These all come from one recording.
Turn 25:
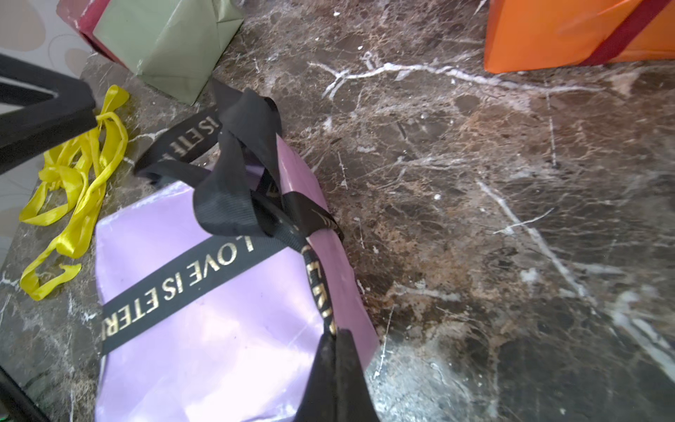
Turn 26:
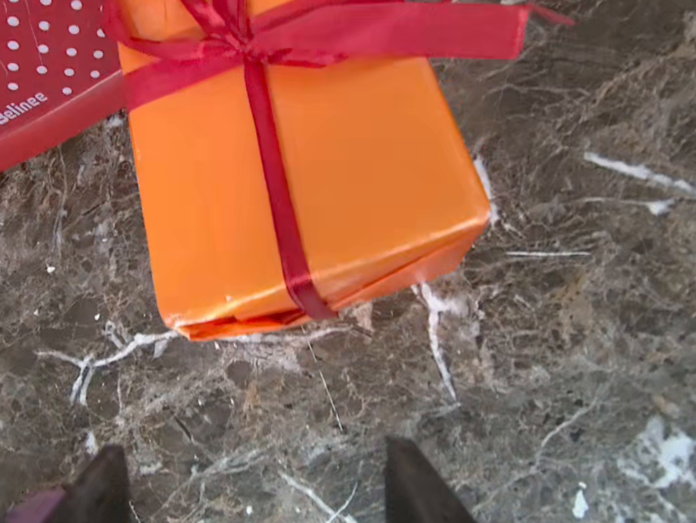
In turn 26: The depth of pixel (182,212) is 7.9 inches.
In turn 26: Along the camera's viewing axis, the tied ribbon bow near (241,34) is 7.9 inches out.
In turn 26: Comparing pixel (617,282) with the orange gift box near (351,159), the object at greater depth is pixel (617,282).
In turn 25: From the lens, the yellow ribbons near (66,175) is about 13.4 inches away.
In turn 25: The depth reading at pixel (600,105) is 5.8 inches.
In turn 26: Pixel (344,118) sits 7.7 inches from the camera.
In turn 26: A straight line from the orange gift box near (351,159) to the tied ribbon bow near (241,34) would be 3.0 inches long.
